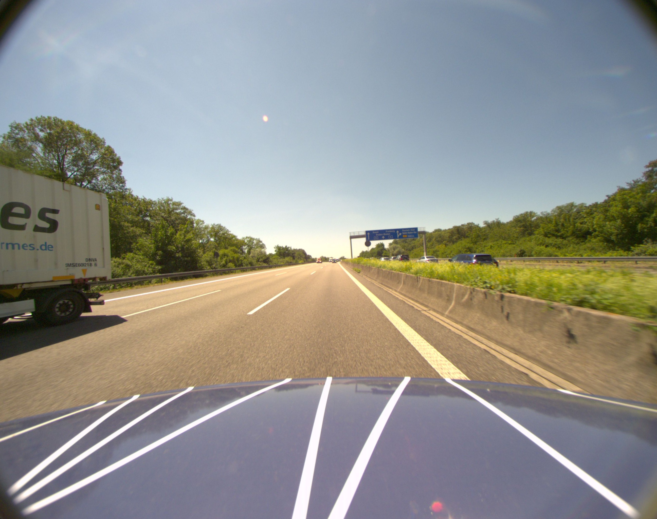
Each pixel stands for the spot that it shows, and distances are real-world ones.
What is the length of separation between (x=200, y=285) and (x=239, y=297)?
7870 millimetres

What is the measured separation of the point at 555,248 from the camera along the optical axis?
27.5 m

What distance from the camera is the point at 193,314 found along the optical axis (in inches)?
297

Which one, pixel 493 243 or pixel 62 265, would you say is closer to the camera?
pixel 62 265

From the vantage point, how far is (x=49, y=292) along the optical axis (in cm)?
626

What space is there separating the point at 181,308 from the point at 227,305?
163 centimetres

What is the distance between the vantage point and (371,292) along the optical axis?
10842mm

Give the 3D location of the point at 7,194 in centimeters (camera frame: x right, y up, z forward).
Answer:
(-713, 149, 511)

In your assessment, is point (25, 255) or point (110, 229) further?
point (110, 229)

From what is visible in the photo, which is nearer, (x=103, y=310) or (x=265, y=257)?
(x=103, y=310)

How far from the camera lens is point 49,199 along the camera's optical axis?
5840 mm

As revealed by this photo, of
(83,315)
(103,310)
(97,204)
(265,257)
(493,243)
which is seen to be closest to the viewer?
(83,315)

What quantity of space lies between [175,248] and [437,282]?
89.3 ft

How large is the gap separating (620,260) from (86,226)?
3151cm

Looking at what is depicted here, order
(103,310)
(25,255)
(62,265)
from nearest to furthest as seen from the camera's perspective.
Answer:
(25,255) → (62,265) → (103,310)

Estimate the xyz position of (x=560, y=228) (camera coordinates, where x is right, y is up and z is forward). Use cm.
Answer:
(3700, 540, 3705)

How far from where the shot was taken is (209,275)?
94.4 feet

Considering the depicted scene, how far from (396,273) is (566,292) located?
25.7 ft

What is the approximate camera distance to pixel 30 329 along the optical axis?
6261 millimetres

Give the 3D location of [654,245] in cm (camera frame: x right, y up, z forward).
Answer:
(2635, 133, 1874)

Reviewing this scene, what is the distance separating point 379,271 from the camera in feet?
46.9

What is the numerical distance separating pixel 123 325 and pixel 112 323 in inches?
28.0

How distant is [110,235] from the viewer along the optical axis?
293 inches
